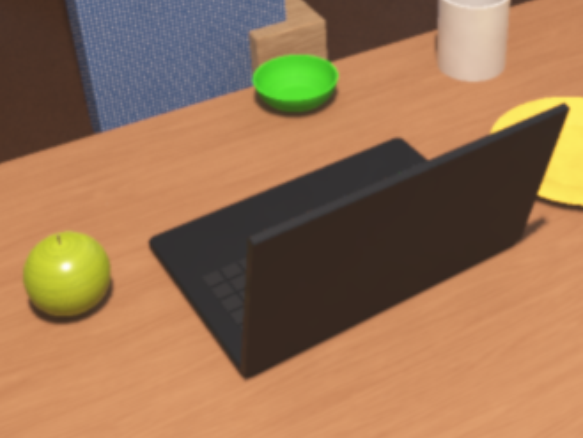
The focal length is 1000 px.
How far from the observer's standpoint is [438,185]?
31.67 inches

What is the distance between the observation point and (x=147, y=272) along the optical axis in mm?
990

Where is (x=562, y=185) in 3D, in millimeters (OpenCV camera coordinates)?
(286, -34, 1038)

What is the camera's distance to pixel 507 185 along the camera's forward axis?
0.873 metres

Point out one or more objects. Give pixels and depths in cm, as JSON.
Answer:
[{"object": "laptop", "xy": [353, 238], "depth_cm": 79.4}, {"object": "bowl", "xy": [296, 82], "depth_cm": 122.1}, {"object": "mug", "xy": [472, 29], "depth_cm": 116.5}]

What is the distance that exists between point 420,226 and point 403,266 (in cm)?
5.4

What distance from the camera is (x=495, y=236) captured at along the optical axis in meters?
0.939

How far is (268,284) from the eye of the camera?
2.546 ft

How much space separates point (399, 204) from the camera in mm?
794

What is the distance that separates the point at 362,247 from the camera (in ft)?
2.667

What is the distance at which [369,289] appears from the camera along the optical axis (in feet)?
2.878

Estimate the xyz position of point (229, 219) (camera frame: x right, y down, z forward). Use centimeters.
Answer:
(-6.2, -0.1, 102.4)
